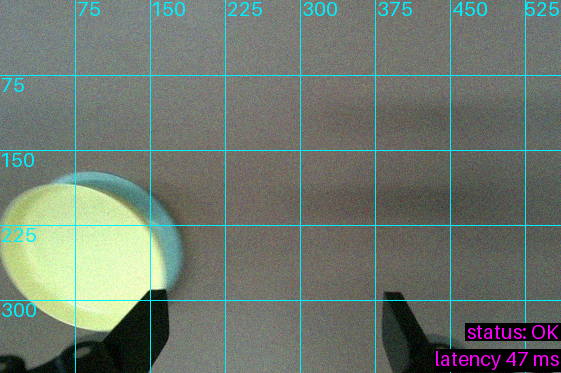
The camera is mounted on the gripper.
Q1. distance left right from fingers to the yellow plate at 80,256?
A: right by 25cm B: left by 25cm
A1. B

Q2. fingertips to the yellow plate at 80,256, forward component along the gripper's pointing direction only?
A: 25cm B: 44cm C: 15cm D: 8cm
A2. A

